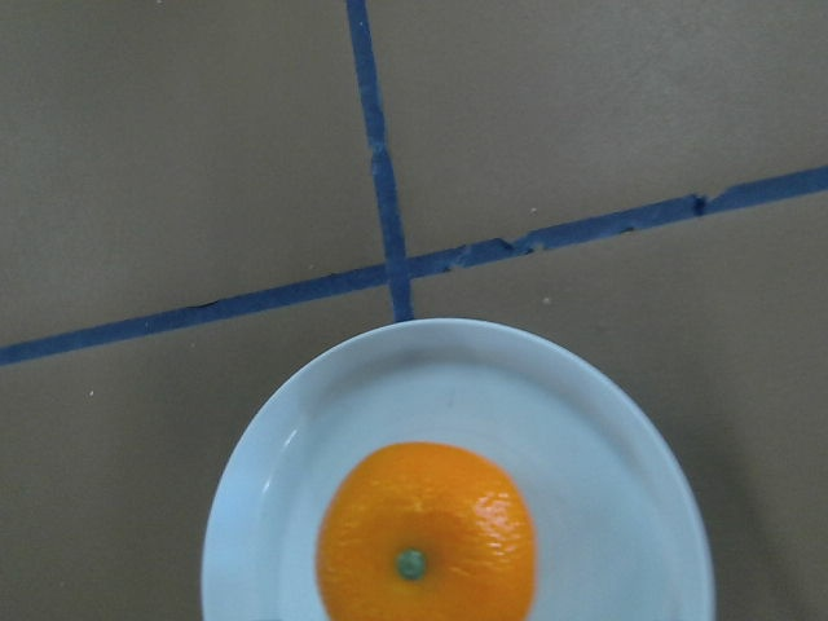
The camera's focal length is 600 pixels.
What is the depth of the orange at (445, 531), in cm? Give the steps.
Physical size ≈ 7.6 cm
Edges: (321, 531), (533, 531)
Size in pixels = 533 - 321 = 212 px
Depth = focal length * physical size / size in pixels = 600 * 7.6 / 212 = 21.5 cm
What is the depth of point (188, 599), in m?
0.26
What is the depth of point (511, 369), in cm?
23.6
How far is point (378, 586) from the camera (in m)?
0.20
